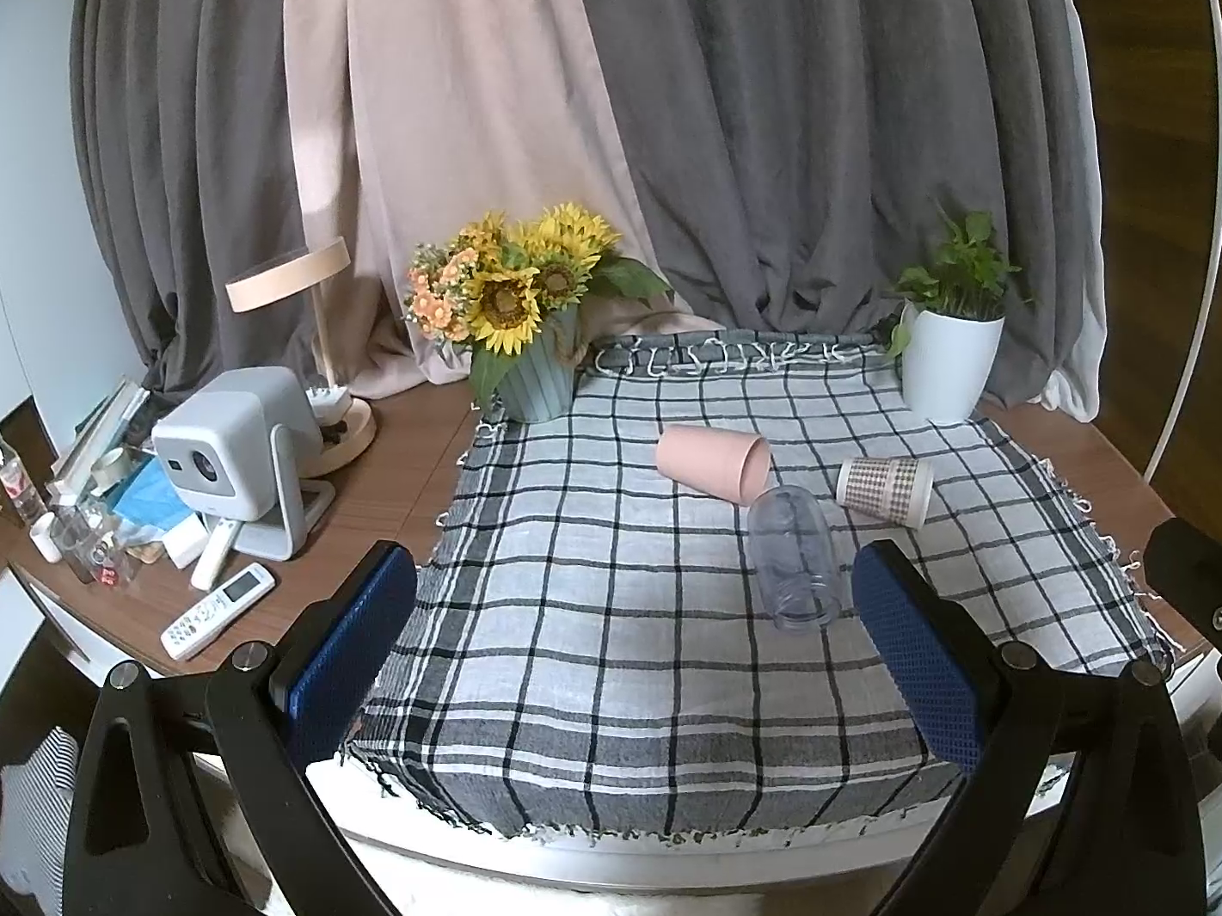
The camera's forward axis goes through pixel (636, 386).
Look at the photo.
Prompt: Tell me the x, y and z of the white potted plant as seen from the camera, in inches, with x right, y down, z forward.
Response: (15.5, -1.7, 22.6)

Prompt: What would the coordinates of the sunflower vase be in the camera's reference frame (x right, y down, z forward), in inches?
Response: (-4.9, -0.9, 26.4)

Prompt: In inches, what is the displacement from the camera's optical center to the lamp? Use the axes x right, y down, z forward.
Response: (-15.9, -5.5, 20.4)

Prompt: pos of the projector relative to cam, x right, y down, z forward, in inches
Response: (-15.4, 2.2, 16.2)

